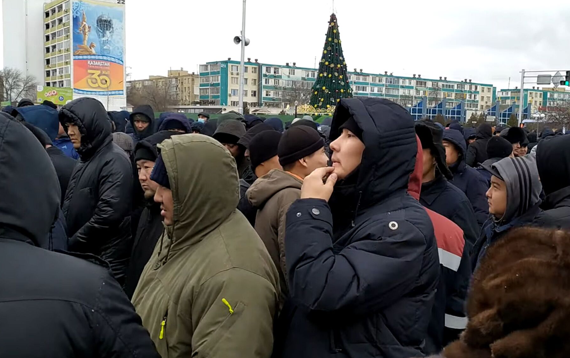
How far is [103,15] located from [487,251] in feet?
264

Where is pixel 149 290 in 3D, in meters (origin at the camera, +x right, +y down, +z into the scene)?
(-0.63, 0.51, 2.21)

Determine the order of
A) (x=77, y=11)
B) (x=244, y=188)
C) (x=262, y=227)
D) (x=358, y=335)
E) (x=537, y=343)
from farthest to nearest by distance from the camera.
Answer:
(x=77, y=11)
(x=244, y=188)
(x=262, y=227)
(x=358, y=335)
(x=537, y=343)

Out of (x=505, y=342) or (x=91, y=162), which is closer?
(x=505, y=342)

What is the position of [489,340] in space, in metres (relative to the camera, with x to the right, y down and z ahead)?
(0.48, 0.38, 1.12)

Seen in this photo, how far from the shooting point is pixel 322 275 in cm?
176

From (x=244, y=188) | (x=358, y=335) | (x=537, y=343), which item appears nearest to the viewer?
(x=537, y=343)

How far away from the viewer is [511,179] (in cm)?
325

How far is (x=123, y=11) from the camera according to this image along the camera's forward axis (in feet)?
244

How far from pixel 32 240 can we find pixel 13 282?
0.57ft

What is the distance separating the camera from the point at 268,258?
7.01 feet

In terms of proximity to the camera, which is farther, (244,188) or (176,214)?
(244,188)

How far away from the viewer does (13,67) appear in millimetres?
79619

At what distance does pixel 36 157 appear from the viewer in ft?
4.72

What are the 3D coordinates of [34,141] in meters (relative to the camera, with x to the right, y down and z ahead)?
(-0.76, -0.11, 1.47)

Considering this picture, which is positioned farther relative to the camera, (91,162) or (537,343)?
(91,162)

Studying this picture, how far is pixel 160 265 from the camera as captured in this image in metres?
2.27

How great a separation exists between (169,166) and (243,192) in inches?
75.7

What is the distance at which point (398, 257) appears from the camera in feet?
5.96

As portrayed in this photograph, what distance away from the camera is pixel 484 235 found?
3546 mm

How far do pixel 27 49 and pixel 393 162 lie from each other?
90.9m

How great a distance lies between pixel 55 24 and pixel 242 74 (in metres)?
71.8

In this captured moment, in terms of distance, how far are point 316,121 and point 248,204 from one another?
1741cm
